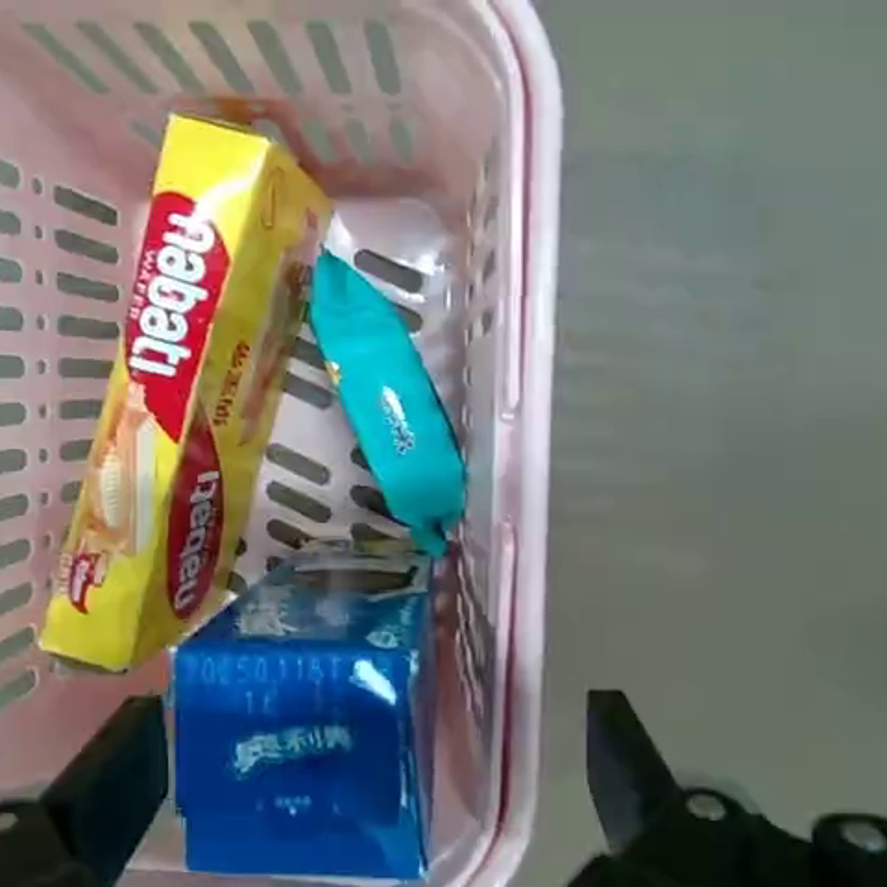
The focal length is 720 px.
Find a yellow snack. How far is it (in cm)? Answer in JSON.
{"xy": [237, 217], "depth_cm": 24.3}
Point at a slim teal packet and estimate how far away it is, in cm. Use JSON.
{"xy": [372, 359], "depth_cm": 29.0}
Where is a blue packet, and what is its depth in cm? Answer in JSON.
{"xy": [305, 684], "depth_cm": 16.9}
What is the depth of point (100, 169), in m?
0.295
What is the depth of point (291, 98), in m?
0.248
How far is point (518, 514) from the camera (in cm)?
18.8
